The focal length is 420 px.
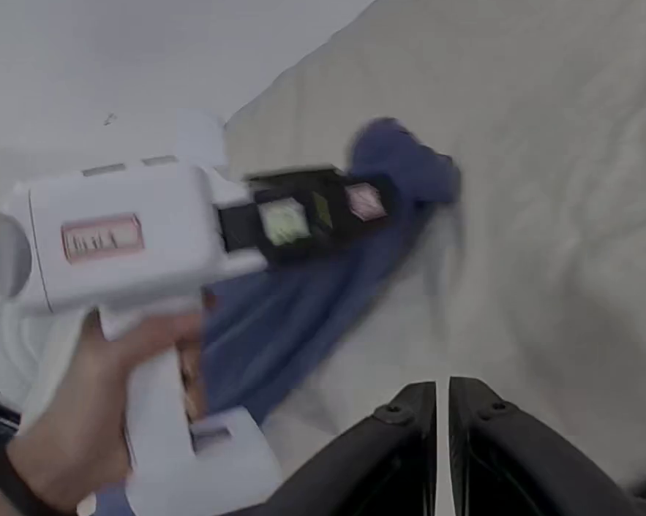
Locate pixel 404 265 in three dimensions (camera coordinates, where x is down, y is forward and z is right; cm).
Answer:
(0.7, 34.0, 6.7)

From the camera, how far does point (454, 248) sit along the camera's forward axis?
313 mm

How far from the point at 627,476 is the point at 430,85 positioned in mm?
472

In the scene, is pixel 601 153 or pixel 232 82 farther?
pixel 232 82

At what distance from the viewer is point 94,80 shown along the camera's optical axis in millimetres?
1173

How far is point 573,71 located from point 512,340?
277 mm

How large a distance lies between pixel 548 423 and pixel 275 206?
0.642 feet

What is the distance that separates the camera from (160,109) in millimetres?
1253

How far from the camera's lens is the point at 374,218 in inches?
11.24

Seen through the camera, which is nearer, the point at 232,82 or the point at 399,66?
the point at 399,66

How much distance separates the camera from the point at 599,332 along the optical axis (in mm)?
198

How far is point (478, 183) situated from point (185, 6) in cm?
112.5

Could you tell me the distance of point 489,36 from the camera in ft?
1.511

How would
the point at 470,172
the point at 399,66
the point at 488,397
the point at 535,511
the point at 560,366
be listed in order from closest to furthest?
the point at 535,511 < the point at 488,397 < the point at 560,366 < the point at 470,172 < the point at 399,66

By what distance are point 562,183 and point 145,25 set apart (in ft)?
4.146

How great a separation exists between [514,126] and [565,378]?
0.241 metres

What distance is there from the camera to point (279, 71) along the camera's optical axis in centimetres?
119.6

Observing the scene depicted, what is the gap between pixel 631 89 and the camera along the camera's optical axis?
26.1cm

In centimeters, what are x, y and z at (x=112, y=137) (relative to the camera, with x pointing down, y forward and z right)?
(-37.2, 129.7, -73.8)

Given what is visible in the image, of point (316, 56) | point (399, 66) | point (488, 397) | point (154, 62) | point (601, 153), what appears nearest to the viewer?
point (488, 397)

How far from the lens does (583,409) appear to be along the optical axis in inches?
7.23

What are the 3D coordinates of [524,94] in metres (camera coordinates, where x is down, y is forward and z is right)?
(-0.162, 0.354, 0.194)

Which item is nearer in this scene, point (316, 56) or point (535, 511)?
point (535, 511)
